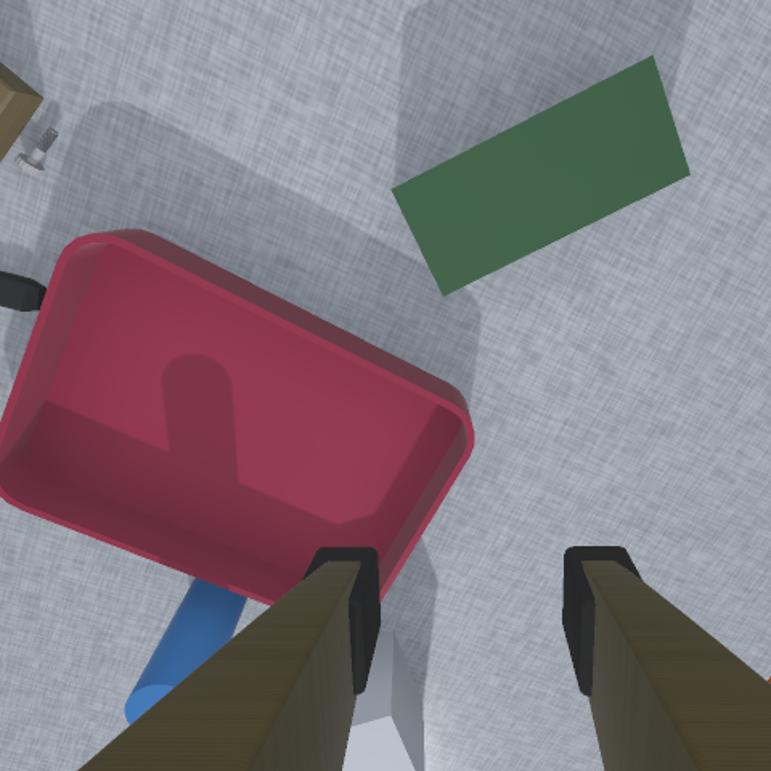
| fingers to the bolt forward along the approach axis (millimeters) | 147 |
| fingers to the cube seen at (x=387, y=715) forward along the approach axis (millimeters) | 141 |
| fingers to the tray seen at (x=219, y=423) forward along the approach axis (millimeters) | 169 |
| fingers to the cylinder forward along the approach axis (millimeters) | 130 |
| fingers to the block seen at (x=545, y=177) forward along the approach axis (millimeters) | 136 |
| fingers to the spot at (x=601, y=177) forward along the approach axis (millimeters) | 138 |
| the block seen at (x=545, y=177) alignment move from the gripper axis (millimeters; count right and up as positive) | (28, 85) |
